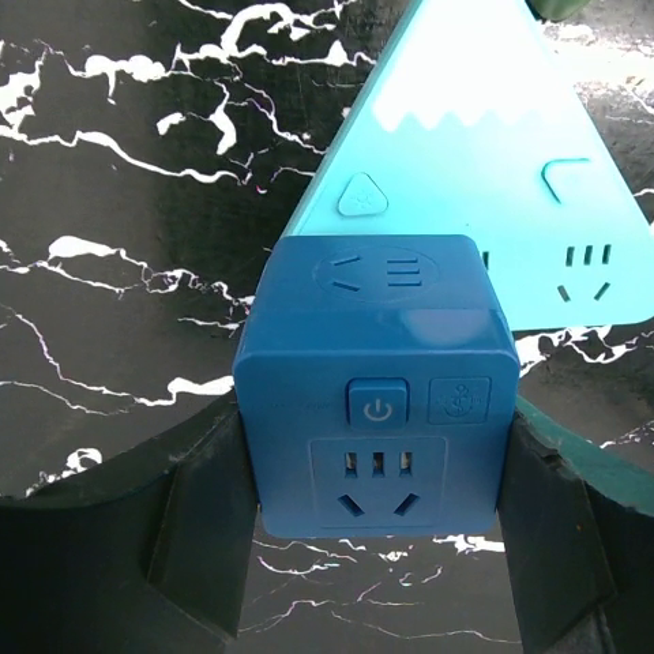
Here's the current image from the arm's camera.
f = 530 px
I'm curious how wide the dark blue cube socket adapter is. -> 5.7 cm
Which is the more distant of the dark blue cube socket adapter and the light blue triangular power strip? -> The light blue triangular power strip
